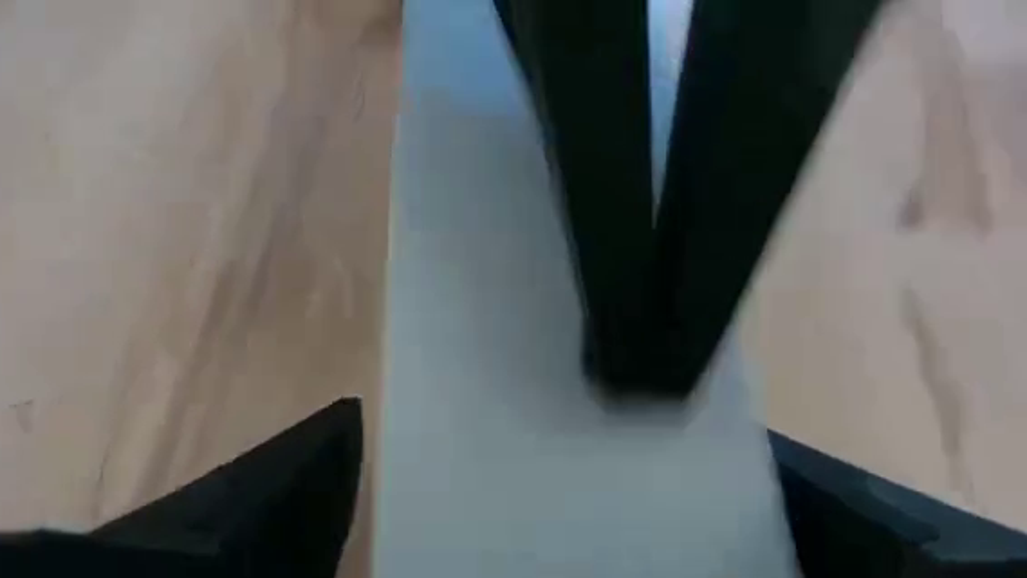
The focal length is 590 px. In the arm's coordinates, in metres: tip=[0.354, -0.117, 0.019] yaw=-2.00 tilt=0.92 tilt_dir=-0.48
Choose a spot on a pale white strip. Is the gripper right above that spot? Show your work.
Pale white strip: at (558, 488)
Spot straight below the gripper: (493, 474)
Gap right in the picture ≈ 0.001 m
Gap up in the picture ≈ -0.019 m
Picture right, in the arm's axes = (cos(yaw), sin(yaw)) = (cos(-2.00), sin(-2.00)) = (-0.416, -0.909)
Picture up, in the arm's axes = (-sin(yaw), cos(yaw)) = (0.909, -0.416)
Move = gap right × picture right + gap up × picture up = 0.001 × (-0.416, -0.909) + (-0.019) × (0.909, -0.416) = (-0.018, 0.007) m
Goal = tip + move = (0.354, -0.117) + (-0.018, 0.007) = (0.336, -0.110) m
Distance to move = √((-0.018)² + 0.007²) = 0.019 m
Lined up (within 0.02 m)? 0.019 < 0.02, so yes
